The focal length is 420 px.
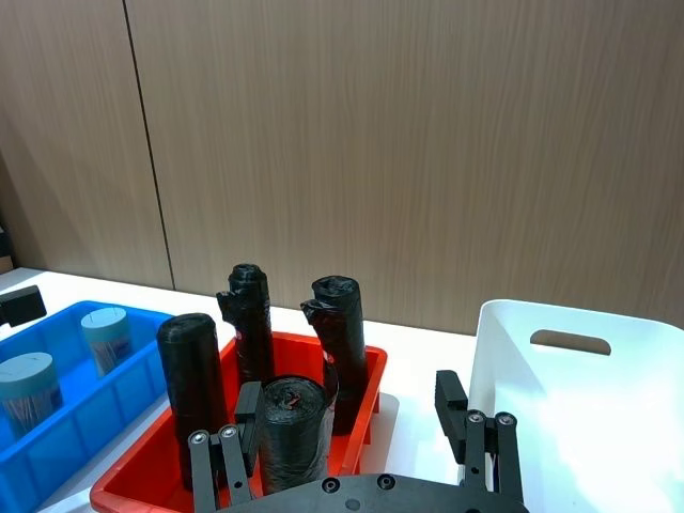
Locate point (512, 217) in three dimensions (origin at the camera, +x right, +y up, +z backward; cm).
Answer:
(22.3, 5.1, -54.2)

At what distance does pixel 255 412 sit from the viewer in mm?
145

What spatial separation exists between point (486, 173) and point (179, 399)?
16.99 inches

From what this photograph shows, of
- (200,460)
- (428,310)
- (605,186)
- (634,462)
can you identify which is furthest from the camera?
(428,310)

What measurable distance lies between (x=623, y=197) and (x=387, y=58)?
329mm

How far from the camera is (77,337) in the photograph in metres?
0.56

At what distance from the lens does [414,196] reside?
0.57 metres

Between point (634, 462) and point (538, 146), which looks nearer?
point (634, 462)

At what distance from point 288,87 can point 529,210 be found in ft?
1.17

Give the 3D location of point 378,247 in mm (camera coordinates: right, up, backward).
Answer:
(57, 14, -614)

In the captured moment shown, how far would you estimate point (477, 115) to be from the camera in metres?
0.51

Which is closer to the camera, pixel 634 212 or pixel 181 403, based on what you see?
pixel 181 403

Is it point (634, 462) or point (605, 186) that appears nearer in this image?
point (634, 462)

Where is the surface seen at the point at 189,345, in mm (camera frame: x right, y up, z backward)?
(-114, -68, -319)

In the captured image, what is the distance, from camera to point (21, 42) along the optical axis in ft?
2.19

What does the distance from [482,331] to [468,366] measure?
0.12 meters

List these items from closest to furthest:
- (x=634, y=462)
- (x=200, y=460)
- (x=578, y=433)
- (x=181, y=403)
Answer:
1. (x=200, y=460)
2. (x=181, y=403)
3. (x=634, y=462)
4. (x=578, y=433)

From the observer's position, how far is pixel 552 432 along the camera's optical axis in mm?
438

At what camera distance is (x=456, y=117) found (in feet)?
1.70

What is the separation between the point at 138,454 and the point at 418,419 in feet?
0.92

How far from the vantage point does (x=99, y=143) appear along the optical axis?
69.6 cm

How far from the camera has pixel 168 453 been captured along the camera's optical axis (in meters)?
0.36

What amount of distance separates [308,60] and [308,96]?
45mm
